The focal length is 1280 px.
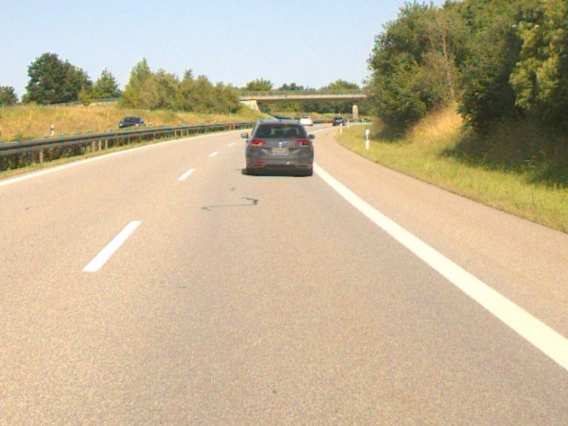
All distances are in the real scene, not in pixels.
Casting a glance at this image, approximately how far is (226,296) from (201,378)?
3268 millimetres

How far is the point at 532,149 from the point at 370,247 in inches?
1007

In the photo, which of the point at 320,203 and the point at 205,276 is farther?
the point at 320,203

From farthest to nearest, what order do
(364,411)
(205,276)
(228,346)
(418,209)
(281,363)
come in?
1. (418,209)
2. (205,276)
3. (228,346)
4. (281,363)
5. (364,411)

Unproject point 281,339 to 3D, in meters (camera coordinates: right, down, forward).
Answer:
(-0.02, 0.83, 8.92)

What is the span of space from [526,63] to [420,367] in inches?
1179

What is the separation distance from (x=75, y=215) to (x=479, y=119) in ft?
101

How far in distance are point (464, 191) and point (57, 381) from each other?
1967 centimetres

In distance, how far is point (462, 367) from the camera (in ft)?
26.3

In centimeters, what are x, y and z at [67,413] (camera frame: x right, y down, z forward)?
(-110, 96, 654)

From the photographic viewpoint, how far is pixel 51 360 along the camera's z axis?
26.0ft

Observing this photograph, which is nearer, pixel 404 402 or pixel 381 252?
pixel 404 402

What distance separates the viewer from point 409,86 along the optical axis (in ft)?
245

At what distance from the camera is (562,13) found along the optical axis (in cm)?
3597

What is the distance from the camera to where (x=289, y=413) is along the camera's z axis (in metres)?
6.80

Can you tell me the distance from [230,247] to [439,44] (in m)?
62.4

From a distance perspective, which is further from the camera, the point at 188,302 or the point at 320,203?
the point at 320,203

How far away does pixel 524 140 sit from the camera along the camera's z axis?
42742 mm

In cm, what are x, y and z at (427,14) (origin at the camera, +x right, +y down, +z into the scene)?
(873, -1145, 7710)

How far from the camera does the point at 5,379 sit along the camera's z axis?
7.32 meters

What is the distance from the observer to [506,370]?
7882 mm

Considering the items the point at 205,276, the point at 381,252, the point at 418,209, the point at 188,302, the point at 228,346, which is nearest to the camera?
the point at 228,346

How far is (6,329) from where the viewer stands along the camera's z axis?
900 cm
